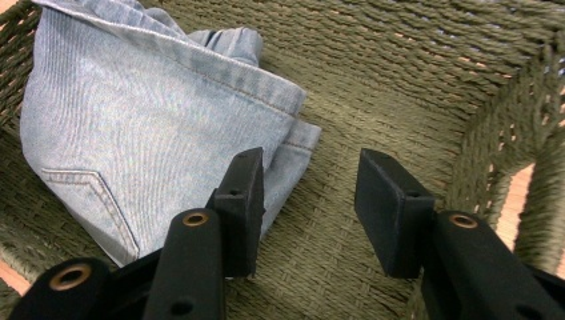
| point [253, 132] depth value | 0.182m |
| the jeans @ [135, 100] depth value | 0.191m |
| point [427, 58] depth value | 0.223m |
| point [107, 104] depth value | 0.195m |
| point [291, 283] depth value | 0.208m |
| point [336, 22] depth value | 0.236m |
